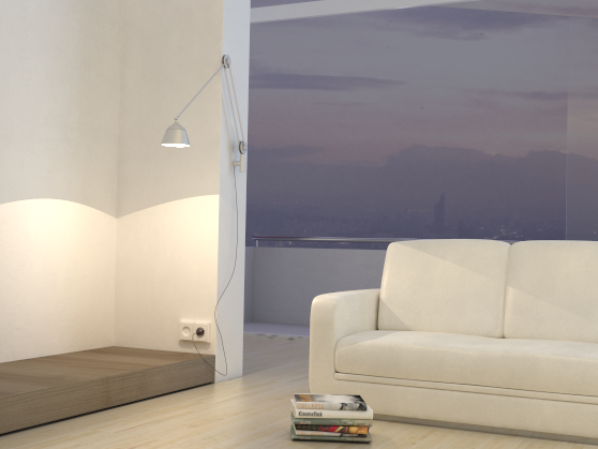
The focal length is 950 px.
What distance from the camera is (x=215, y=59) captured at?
5.50 m

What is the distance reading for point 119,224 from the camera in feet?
18.8

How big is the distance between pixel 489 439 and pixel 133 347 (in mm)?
2376

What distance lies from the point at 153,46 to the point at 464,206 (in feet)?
25.9

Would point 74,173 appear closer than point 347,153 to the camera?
Yes

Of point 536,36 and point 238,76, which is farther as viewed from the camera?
point 536,36

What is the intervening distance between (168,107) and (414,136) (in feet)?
24.5

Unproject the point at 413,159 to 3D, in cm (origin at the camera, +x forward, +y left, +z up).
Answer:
(1271, -149, 86)

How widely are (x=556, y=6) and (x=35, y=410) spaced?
11591 millimetres

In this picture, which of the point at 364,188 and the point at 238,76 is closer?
the point at 238,76

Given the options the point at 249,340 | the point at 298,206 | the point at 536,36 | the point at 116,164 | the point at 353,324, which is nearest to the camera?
the point at 353,324

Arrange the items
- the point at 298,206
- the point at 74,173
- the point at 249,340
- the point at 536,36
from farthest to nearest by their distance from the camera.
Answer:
the point at 536,36 > the point at 298,206 > the point at 249,340 > the point at 74,173

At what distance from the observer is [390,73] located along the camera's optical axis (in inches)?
497

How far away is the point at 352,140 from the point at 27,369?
8.33 m

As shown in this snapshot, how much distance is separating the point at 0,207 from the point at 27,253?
33 cm

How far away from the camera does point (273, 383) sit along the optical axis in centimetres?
554

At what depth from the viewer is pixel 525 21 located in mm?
13200

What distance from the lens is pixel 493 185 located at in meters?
13.0

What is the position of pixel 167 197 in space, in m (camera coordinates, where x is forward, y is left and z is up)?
(5.60, 0.78, 0.16)

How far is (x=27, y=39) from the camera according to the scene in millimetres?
4953

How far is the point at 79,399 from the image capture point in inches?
167

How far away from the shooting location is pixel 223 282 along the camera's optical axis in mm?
5527

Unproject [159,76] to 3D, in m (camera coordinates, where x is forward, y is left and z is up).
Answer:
(5.65, 0.84, 0.89)
